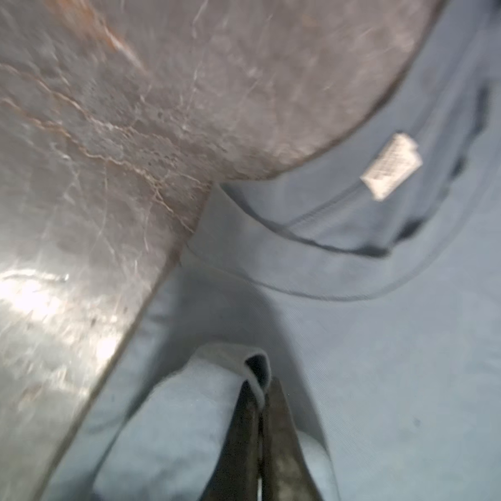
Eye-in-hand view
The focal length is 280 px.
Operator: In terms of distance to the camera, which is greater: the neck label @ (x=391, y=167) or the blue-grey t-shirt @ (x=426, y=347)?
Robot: blue-grey t-shirt
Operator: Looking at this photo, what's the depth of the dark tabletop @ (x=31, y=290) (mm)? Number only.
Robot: 101
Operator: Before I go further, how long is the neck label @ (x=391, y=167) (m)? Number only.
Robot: 0.03
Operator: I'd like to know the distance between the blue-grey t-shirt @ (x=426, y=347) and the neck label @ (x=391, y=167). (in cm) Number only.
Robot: 12
